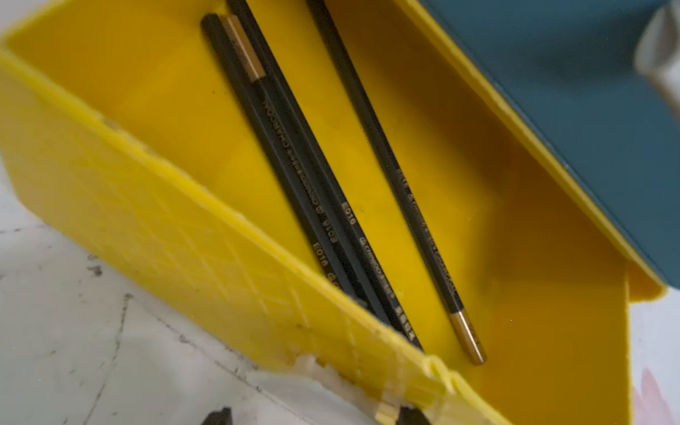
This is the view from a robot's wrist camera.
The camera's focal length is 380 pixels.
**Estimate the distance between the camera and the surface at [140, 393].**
about 10.3 cm

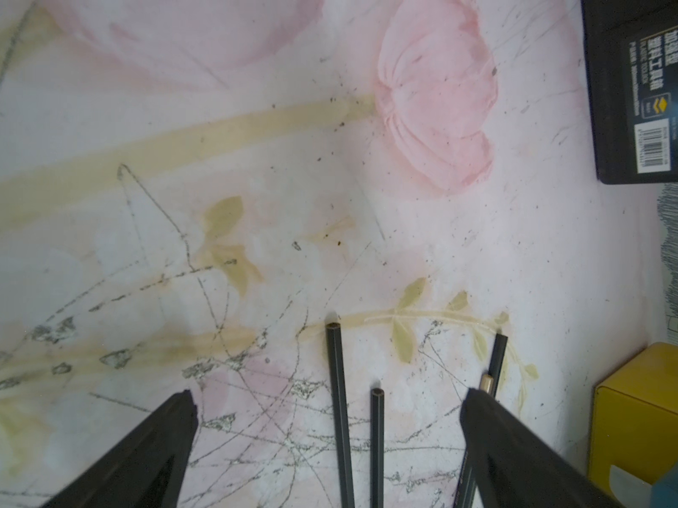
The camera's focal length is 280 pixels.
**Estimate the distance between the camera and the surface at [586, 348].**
about 32.2 cm

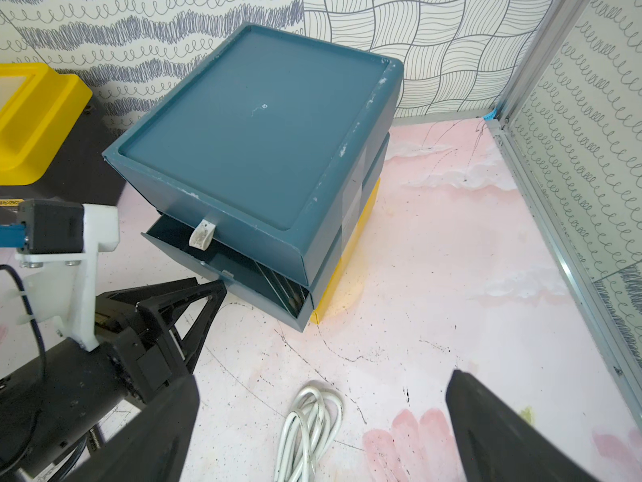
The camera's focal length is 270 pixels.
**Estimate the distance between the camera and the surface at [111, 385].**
about 18.5 cm

